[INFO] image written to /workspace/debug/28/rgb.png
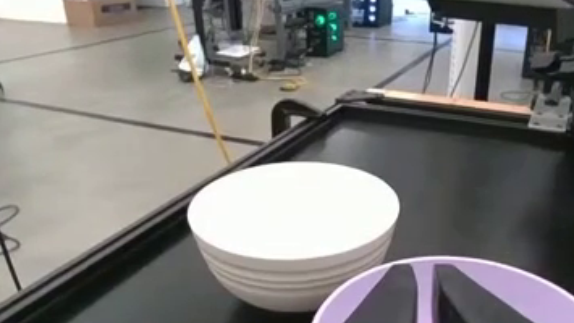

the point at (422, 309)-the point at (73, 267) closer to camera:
The point at (422, 309)
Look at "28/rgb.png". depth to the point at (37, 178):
114.4 in
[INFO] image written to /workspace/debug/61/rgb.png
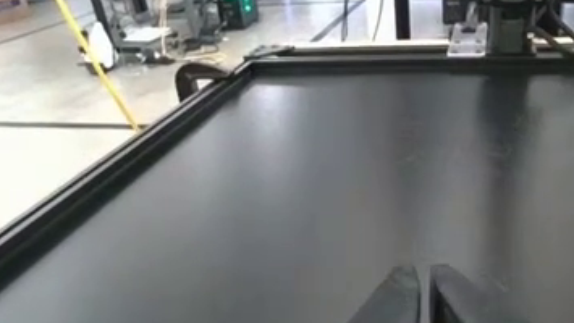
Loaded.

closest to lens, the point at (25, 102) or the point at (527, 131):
The point at (527, 131)
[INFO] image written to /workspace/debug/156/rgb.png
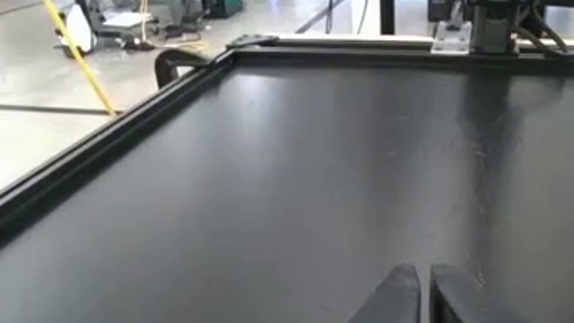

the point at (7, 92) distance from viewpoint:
145.6 in
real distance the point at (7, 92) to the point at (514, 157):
150.2 in
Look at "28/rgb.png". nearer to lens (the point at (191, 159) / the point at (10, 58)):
The point at (191, 159)
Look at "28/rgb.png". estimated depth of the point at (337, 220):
17.2 in
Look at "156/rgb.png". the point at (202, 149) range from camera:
20.9 in
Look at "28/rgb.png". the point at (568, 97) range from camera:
30.4 in
